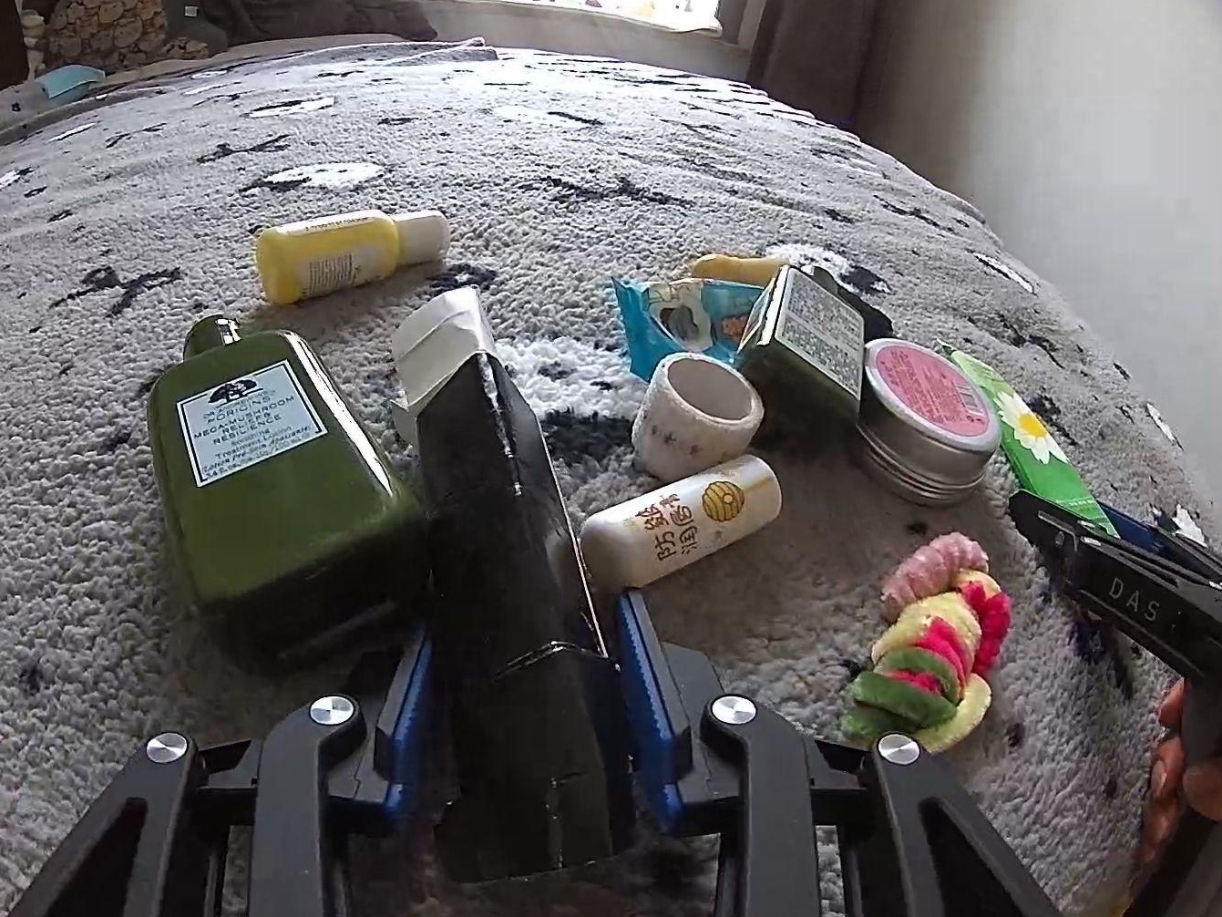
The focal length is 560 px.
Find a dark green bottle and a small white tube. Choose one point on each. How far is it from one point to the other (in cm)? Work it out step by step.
Dark green bottle: at (270, 470), depth ≈ 10.0 cm
Small white tube: at (679, 520), depth ≈ 12.3 cm
Offset in the image plane ≈ 8.4 cm
Depth offset = 12.3 - 10.0 = 2.3 cm
Total distance = √(offset in the image plane² + depth offset²) = √(8.4² + 2.3²) = 8.7 cm
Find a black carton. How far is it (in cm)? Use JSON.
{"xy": [511, 569], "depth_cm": 9.9}
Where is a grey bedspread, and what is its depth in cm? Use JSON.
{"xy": [625, 149], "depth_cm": 38.7}
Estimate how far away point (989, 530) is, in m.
0.15
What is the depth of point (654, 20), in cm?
125.0
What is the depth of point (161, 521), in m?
0.12
